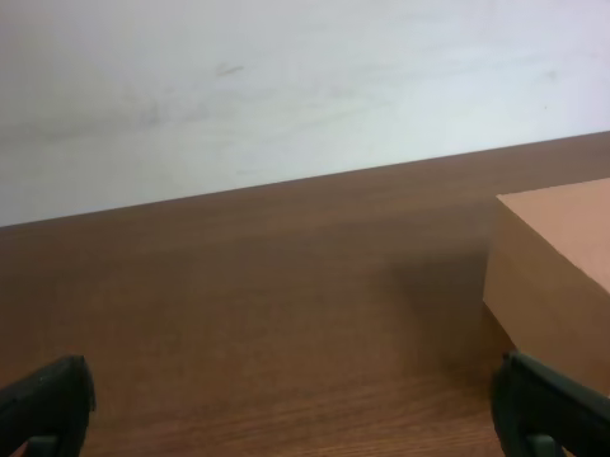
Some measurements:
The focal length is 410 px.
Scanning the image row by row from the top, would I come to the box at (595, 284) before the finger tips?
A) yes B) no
A
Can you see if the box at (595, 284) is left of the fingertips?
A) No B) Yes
A
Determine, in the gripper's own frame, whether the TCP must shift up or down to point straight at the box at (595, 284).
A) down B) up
A
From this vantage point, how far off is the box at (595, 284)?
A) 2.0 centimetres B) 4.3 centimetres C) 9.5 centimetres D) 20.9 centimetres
D
